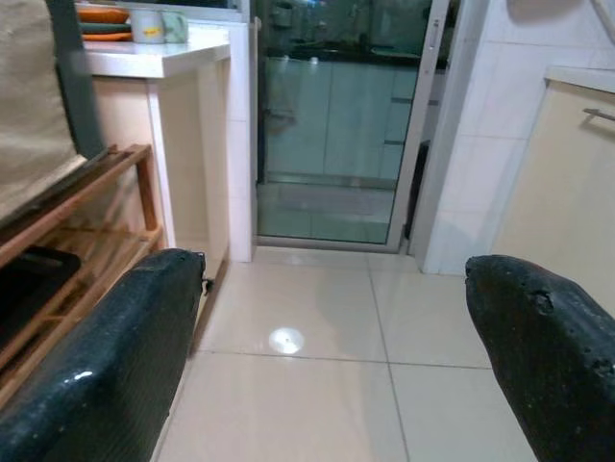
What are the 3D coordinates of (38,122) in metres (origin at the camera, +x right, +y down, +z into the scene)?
(-0.327, -0.129, 0.485)

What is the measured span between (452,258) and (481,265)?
4.581 feet

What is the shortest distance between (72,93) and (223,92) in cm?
63.8

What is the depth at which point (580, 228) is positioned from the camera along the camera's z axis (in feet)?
3.175

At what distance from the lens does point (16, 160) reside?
0.449 metres

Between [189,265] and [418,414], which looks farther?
[418,414]

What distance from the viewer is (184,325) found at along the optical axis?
0.088m

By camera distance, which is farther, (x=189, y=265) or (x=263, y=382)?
(x=263, y=382)

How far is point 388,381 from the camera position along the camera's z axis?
3.337ft

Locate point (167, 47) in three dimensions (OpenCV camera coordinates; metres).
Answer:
(-0.320, -0.421, 0.918)

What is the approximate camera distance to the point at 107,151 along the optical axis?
71.0 cm

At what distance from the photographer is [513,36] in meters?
1.071

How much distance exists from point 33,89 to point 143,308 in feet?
1.745

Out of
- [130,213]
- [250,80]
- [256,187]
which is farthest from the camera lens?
[256,187]

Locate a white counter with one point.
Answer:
(159, 60)

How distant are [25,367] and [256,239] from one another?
41.09 inches

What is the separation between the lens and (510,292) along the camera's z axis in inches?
3.20

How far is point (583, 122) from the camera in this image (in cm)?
97.9
